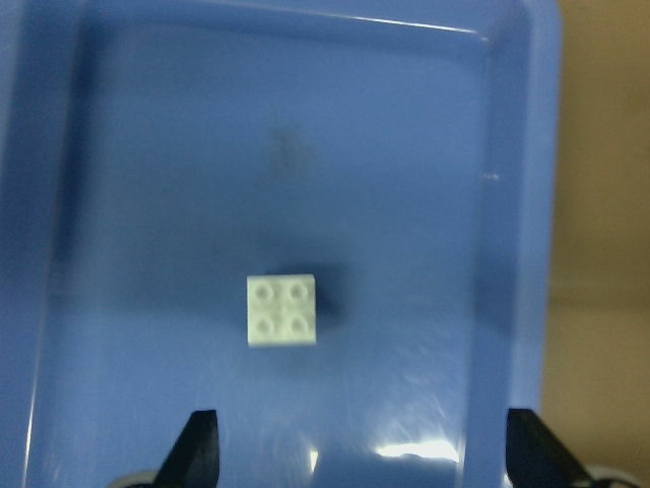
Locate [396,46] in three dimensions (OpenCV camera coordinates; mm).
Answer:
(36, -104, 245)

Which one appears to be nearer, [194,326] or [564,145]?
[194,326]

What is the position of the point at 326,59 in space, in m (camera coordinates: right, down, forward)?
(-0.001, -0.096, 0.242)

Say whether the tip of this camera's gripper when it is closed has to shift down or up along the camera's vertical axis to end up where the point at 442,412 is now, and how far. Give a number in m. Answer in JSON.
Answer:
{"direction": "down", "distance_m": 0.025}

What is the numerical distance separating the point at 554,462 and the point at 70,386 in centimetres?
20.6

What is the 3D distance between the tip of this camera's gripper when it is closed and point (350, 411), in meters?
0.07

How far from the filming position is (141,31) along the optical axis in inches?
9.30

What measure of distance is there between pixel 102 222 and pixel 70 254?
2.1cm

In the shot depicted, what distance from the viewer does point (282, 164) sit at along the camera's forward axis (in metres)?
0.24

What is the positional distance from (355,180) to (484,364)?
112 mm

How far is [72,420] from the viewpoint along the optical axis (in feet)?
0.72

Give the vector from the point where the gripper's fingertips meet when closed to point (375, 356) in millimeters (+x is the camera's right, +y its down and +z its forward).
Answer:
(11, -3, 73)

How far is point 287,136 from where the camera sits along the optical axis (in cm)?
23.8

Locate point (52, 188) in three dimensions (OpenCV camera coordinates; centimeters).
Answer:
(-13.2, -2.8, 22.6)

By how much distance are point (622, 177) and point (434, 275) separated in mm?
115

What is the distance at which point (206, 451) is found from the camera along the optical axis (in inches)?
5.17

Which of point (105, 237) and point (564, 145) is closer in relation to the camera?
point (105, 237)

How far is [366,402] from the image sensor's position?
9.10 inches

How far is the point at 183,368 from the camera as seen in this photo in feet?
0.74

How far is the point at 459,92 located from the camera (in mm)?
246

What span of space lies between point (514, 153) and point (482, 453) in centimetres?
14.9

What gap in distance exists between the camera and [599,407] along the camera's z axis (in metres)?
0.24

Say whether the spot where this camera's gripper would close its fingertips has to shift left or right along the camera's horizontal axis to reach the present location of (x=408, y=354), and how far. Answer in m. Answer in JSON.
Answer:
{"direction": "right", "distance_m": 0.028}

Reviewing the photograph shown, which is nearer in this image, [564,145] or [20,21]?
[20,21]

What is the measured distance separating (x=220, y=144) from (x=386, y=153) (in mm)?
84
